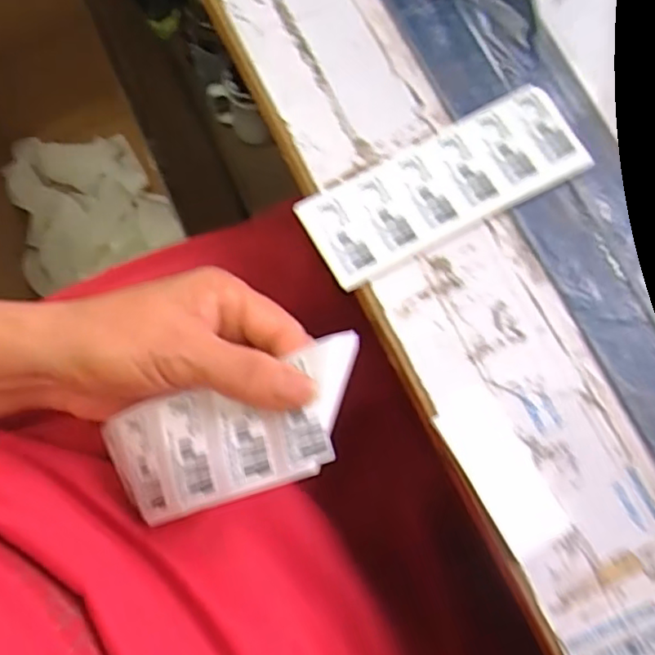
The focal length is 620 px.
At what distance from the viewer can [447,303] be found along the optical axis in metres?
0.33

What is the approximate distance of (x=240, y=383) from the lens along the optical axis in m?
0.25

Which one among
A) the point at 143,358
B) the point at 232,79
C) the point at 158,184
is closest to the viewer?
the point at 143,358

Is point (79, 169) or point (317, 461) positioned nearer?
point (317, 461)

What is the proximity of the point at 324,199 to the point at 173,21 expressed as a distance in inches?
32.71

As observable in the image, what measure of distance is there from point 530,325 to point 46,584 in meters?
0.25

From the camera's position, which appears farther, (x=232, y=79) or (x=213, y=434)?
(x=232, y=79)

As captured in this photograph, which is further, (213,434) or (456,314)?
(456,314)

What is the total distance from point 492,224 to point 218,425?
182 millimetres

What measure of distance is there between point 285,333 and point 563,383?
0.15m

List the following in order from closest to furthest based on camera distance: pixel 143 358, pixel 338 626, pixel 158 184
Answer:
pixel 143 358
pixel 338 626
pixel 158 184

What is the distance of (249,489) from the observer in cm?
25.2

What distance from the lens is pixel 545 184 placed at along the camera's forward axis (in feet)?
1.10

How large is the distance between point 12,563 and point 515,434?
0.763 ft

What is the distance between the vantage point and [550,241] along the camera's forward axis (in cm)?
33.3

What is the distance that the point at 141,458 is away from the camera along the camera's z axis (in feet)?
0.90

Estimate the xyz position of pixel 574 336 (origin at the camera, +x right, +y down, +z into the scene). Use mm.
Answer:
(129, 4, 321)

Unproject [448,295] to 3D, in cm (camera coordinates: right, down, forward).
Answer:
(6.5, -1.7, 32.7)

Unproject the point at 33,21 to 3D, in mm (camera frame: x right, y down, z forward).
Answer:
(-411, -429, 863)

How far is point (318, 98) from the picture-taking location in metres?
0.35

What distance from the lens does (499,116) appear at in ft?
1.13

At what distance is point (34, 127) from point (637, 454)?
1.05 metres

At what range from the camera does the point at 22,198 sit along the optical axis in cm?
107.2
